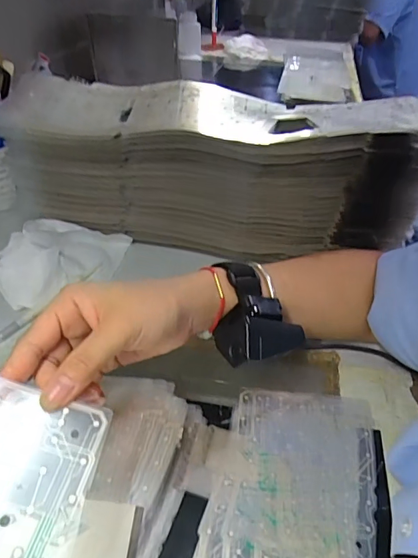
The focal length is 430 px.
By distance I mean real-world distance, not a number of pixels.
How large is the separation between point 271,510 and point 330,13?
1.698m

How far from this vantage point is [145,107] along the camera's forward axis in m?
0.473

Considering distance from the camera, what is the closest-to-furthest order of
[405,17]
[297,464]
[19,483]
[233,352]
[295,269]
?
[19,483] < [233,352] < [297,464] < [295,269] < [405,17]

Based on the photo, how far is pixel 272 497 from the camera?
303 millimetres

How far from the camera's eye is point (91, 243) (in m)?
0.527

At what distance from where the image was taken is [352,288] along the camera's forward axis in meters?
0.365

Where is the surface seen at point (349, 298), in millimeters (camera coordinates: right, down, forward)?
(122, 16, 365)

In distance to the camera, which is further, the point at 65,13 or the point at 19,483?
the point at 65,13

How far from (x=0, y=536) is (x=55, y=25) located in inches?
35.88

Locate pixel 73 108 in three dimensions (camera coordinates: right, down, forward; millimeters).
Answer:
(-145, -183, 474)

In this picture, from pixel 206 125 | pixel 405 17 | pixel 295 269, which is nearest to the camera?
pixel 295 269

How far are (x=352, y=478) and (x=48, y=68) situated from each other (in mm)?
712

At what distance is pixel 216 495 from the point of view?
0.303 meters

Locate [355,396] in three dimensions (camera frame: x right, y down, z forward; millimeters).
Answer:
(129, 103, 371)

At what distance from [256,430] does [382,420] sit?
0.352 ft

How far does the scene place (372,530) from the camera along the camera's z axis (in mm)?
285

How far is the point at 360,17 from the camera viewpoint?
1536 millimetres

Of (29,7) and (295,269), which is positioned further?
(29,7)

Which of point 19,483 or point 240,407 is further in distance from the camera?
point 240,407

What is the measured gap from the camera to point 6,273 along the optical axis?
1.519 feet

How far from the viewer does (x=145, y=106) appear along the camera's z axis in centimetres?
47.5

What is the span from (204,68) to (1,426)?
126.6 centimetres

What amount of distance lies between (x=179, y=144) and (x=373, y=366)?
290 mm
